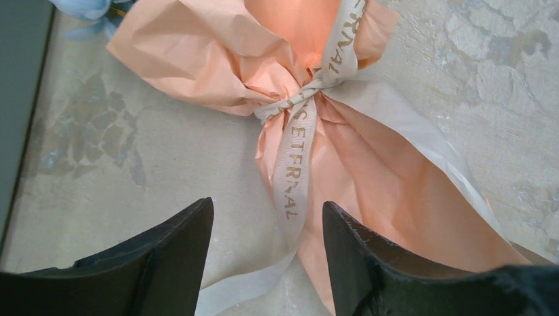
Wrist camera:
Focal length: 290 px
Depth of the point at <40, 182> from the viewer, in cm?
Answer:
It's roughly 27.4 cm from the lens.
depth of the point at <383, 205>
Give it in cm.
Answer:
It's 20.5 cm away.
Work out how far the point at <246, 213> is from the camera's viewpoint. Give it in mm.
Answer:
Maybe 251 mm.
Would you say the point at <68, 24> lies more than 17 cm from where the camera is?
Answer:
yep
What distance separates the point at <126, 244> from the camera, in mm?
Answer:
Roughly 90 mm from the viewpoint.
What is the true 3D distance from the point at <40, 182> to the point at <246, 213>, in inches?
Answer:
My estimate is 7.8 in.
